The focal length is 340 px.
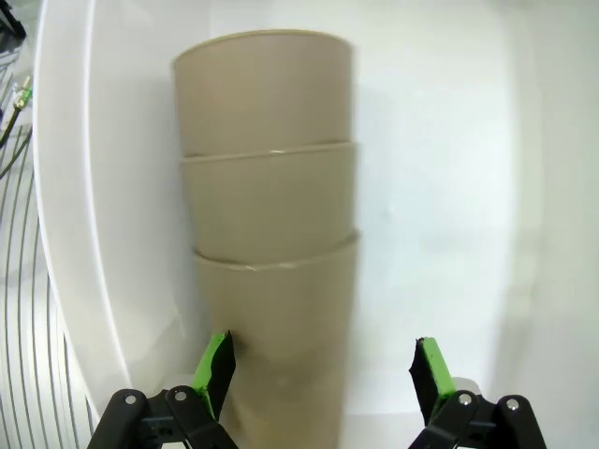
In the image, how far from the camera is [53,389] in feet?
1.150

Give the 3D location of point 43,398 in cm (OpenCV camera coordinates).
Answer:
(-37.2, 23.8, 34.4)

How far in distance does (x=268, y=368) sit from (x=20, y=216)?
1.640 ft

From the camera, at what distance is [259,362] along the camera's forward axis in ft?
0.485

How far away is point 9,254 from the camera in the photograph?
38.2 centimetres

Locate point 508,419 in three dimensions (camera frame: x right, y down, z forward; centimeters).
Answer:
(5.8, 5.2, 7.1)

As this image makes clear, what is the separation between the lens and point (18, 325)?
1.187ft

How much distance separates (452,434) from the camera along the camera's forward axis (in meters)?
0.074

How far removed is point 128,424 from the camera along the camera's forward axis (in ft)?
0.238

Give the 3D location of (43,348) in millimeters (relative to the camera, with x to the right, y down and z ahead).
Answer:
(-367, 164, 362)

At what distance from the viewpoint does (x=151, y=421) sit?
7.9cm

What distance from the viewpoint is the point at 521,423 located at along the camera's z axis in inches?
2.68

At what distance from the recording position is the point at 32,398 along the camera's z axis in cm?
34.0
